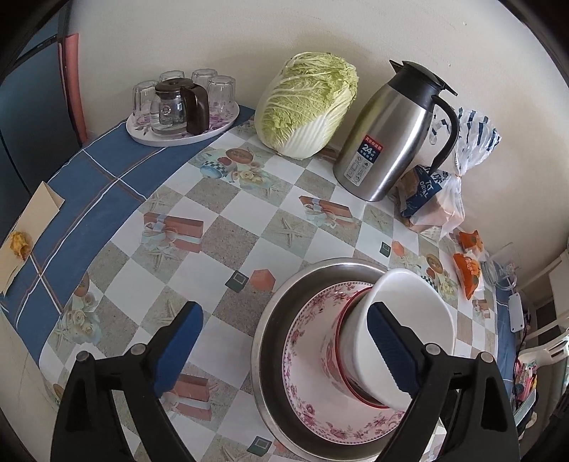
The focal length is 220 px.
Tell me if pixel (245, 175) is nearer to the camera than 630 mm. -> yes
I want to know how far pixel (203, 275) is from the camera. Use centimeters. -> 25.3 cm
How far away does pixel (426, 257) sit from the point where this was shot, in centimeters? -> 36.4 cm
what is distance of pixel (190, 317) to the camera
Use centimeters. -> 9.6 cm
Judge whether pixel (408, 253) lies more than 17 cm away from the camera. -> yes
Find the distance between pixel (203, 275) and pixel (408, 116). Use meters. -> 0.383 m
